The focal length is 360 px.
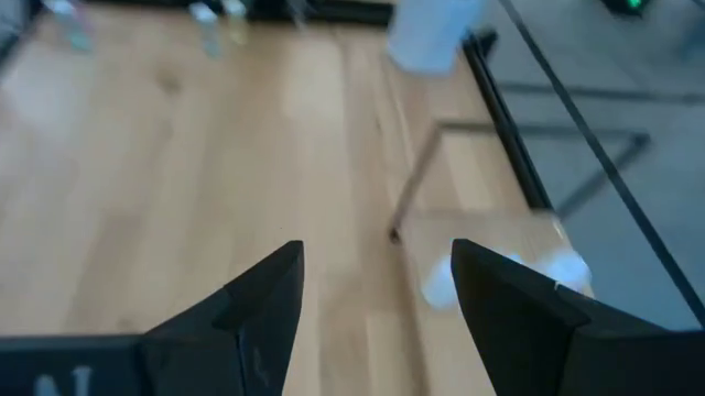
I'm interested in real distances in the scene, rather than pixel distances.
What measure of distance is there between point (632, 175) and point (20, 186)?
7.280 feet

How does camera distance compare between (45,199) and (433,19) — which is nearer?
(45,199)

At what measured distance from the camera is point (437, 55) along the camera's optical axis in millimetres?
590

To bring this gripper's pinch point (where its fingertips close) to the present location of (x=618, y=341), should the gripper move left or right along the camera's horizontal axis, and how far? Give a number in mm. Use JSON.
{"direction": "right", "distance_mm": 30}

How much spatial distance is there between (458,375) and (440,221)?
0.15 m

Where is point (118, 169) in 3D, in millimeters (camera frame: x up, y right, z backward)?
(31, -283, -430)

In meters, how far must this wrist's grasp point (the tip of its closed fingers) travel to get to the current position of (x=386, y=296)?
0.29

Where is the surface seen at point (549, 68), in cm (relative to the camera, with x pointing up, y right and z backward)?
(78.3, 121.6, -219.5)

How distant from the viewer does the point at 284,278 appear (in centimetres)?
8.0

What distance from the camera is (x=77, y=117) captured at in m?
0.47

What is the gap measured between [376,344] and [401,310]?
1.78 inches

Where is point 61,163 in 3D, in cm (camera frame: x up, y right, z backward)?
(3.8, -34.9, -42.5)

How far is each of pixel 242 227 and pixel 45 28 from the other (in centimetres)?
48.6

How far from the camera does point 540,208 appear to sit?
0.47m

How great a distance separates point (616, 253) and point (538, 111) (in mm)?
847

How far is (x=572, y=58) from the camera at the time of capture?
2295 mm

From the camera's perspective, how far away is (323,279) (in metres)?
0.39

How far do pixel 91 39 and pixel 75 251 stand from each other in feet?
1.24

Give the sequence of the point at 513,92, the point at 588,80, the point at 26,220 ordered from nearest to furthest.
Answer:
the point at 26,220 < the point at 513,92 < the point at 588,80

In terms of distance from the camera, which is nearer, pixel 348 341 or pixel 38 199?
pixel 348 341

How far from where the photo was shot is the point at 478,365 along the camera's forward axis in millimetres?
313

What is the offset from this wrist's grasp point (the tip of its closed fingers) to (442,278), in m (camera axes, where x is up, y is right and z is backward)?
(-0.053, 0.067, -0.198)

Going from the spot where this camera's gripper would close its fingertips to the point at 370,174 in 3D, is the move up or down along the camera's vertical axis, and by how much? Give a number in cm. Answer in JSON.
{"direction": "up", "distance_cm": 4.7}

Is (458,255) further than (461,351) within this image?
No

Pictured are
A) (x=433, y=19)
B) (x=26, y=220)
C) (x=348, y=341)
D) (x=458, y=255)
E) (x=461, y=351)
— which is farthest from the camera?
(x=433, y=19)

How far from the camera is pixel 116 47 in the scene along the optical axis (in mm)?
552

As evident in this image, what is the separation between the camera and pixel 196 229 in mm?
400
